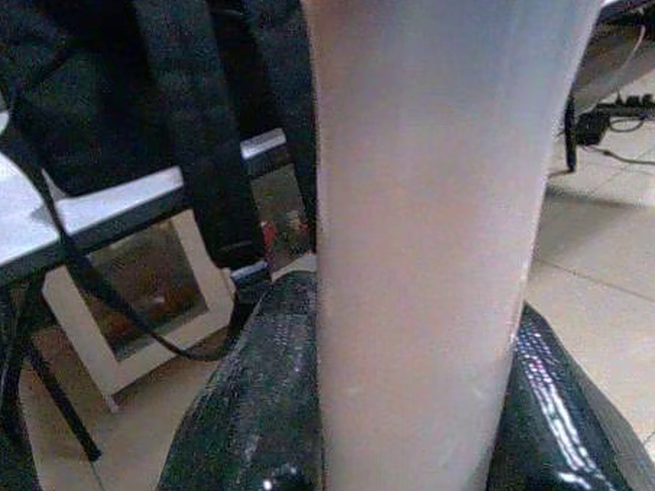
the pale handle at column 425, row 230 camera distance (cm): 5.5
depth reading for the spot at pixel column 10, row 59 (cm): 43.3
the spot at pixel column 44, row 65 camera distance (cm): 43.4
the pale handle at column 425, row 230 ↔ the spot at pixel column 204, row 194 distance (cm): 34.9
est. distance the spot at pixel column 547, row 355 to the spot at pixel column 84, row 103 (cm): 45.4
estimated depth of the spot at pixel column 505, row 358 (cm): 6.1
